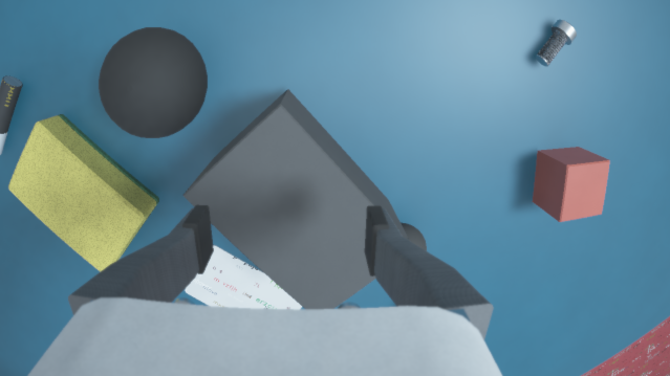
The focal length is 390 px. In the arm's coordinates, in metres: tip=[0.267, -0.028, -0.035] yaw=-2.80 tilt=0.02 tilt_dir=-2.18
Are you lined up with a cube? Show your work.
Cube: pixel (570, 182)
Where the gripper would land: (292, 188)
Gap right in the picture ≈ 0.187 m
Gap up in the picture ≈ -0.014 m
Picture right, in the arm's axes = (cos(yaw), sin(yaw)) = (cos(-2.80), sin(-2.80)) = (-0.942, -0.335)
Picture up, in the arm's axes = (-sin(yaw), cos(yaw)) = (0.335, -0.942)
Move = gap right × picture right + gap up × picture up = 0.187 × (-0.942, -0.335) + (-0.014) × (0.335, -0.942) = (-0.181, -0.049) m
Target = tip + move = (0.267, -0.028) + (-0.181, -0.049) = (0.086, -0.077) m
Distance to move = √((-0.181)² + (-0.049)²) = 0.188 m
Lined up (within 0.02 m)? 0.188 ≥ 0.02, so no
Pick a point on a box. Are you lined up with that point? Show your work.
Box: pixel (294, 204)
Where the gripper would land: (292, 188)
Gap right in the picture ≈ 0.001 m
Gap up in the picture ≈ -0.009 m
Picture right, in the arm's axes = (cos(yaw), sin(yaw)) = (cos(-2.80), sin(-2.80)) = (-0.942, -0.335)
Picture up, in the arm's axes = (-sin(yaw), cos(yaw)) = (0.335, -0.942)
Move = gap right × picture right + gap up × picture up = 0.001 × (-0.942, -0.335) + (-0.009) × (0.335, -0.942) = (-0.004, 0.008) m
Target = tip + move = (0.267, -0.028) + (-0.004, 0.008) = (0.263, -0.020) m
Distance to move = √((-0.004)² + 0.008²) = 0.009 m
Lined up (within 0.02 m)? 0.009 < 0.02, so yes
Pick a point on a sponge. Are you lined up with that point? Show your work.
Sponge: pixel (81, 192)
Where the gripper would land: (292, 188)
Gap right in the picture ≈ -0.147 m
Gap up in the picture ≈ -0.021 m
Picture right, in the arm's axes = (cos(yaw), sin(yaw)) = (cos(-2.80), sin(-2.80)) = (-0.942, -0.335)
Picture up, in the arm's axes = (-sin(yaw), cos(yaw)) = (0.335, -0.942)
Move = gap right × picture right + gap up × picture up = -0.147 × (-0.942, -0.335) + (-0.021) × (0.335, -0.942) = (0.131, 0.069) m
Target = tip + move = (0.267, -0.028) + (0.131, 0.069) = (0.398, 0.041) m
Distance to move = √(0.131² + 0.069²) = 0.148 m
Lined up (within 0.02 m)? 0.148 ≥ 0.02, so no
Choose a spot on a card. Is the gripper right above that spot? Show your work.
Card: pixel (237, 285)
Where the gripper would land: (292, 188)
Gap right in the picture ≈ -0.048 m
Gap up in the picture ≈ -0.109 m
Picture right, in the arm's axes = (cos(yaw), sin(yaw)) = (cos(-2.80), sin(-2.80)) = (-0.942, -0.335)
Picture up, in the arm's axes = (-sin(yaw), cos(yaw)) = (0.335, -0.942)
Move = gap right × picture right + gap up × picture up = -0.048 × (-0.942, -0.335) + (-0.109) × (0.335, -0.942) = (0.009, 0.119) m
Target = tip + move = (0.267, -0.028) + (0.009, 0.119) = (0.276, 0.091) m
Distance to move = √(0.009² + 0.119²) = 0.119 m
Lined up (within 0.02 m)? 0.119 ≥ 0.02, so no
